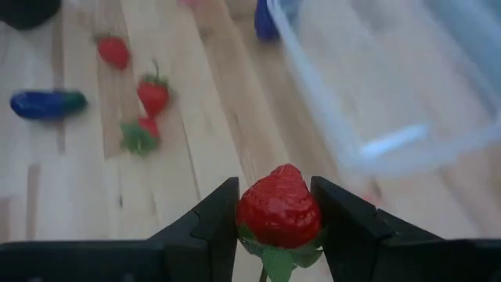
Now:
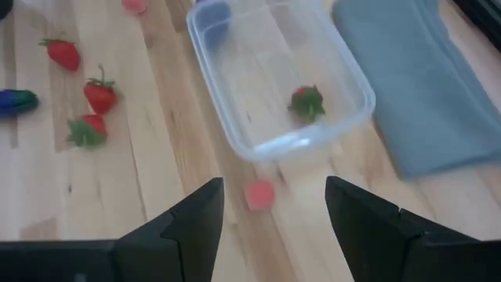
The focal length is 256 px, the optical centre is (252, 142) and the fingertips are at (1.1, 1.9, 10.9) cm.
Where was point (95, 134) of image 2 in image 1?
[150, 138]
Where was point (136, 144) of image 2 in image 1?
[195, 150]
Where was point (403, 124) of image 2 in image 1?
out of view
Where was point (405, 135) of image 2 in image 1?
out of view
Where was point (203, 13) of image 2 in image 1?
out of view
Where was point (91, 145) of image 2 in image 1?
[145, 151]
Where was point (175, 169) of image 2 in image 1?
[242, 179]
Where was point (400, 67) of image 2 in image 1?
out of view
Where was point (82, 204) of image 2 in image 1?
[135, 220]
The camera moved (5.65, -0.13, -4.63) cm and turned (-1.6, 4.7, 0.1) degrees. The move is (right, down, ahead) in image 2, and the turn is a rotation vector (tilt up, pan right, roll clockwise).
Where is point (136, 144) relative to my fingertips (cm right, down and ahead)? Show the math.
Same point in image 1: (195, 150)
Lens distortion: small
Corrected for the turn = (195, 150) rotated by (1.6, -4.7, -0.1) degrees = (173, 143)
Shift in x = 173 − 136 = 37 px
Pixels from centre = 173 − 252 = -79 px
Depth = (focal length × move right − pixels from centre × move ahead) ÷ shift = (256 × 5.65 − (-79) × (-4.63)) ÷ 37 = (1446.4 − 365.77) ÷ 37 = 1080.63 ÷ 37 = 29.2 cm
Right of the camera = (x − centre x) × depth ÷ focal length = (136 − 252) × 29.2 ÷ 256 = -13.2 cm
Down from the camera = (y − centre y) × depth ÷ focal length = (144 − 142) × 29.2 ÷ 256 = 0.2 cm
From the fingertips = (right, down, depth) − fingertips = (-13.2, 0.2, 29.2) − (1.1, 1.9, 10.9) = (-14.3, -1.7, 18.3) cm
Between the fingers? no
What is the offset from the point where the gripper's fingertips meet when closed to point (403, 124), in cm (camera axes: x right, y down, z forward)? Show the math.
Same point in image 1: out of view, so can't triangulate
Depth by eye ≈ 26.4 cm
Right of the camera ≈ 15.8 cm
Down from the camera ≈ -1.8 cm
From the fingertips = (right, down, depth) − fingertips = (15.8, -1.8, 26.4) − (1.1, 1.9, 10.9) = (14.7, -3.7, 15.5) cm
Between the fingers? no
